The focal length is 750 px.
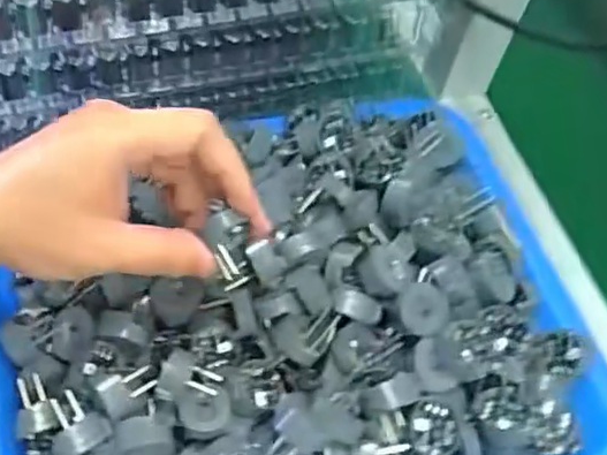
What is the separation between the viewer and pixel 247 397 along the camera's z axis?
38.0cm

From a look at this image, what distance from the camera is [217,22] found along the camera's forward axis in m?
0.438

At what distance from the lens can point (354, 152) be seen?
45.4 centimetres

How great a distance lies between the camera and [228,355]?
0.393m

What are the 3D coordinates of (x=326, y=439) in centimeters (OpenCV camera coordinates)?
(1.0, 10.1, 36.8)

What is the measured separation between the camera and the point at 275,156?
47.1 centimetres

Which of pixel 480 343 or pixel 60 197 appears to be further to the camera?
pixel 480 343

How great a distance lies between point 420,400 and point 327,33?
236mm

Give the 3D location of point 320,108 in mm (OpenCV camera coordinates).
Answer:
(10, -77, 483)

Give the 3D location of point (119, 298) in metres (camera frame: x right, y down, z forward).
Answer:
(-0.103, 0.040, 0.408)

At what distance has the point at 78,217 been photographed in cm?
32.2

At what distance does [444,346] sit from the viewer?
398 mm

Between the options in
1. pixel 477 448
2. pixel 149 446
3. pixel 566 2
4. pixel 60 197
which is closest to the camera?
pixel 60 197

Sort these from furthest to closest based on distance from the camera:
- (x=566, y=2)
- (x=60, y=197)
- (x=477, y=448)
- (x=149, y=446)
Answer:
(x=566, y=2) > (x=477, y=448) > (x=149, y=446) > (x=60, y=197)

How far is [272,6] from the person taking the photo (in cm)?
44.4

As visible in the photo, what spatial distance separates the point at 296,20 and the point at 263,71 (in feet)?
0.131

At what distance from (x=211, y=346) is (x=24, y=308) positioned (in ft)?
0.367

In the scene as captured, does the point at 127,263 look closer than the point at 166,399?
Yes

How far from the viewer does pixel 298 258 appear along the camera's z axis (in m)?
0.401

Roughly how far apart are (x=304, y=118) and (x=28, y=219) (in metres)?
0.210

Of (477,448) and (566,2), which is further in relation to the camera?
(566,2)

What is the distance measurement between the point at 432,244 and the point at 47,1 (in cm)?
25.2

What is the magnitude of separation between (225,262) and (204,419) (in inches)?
3.25
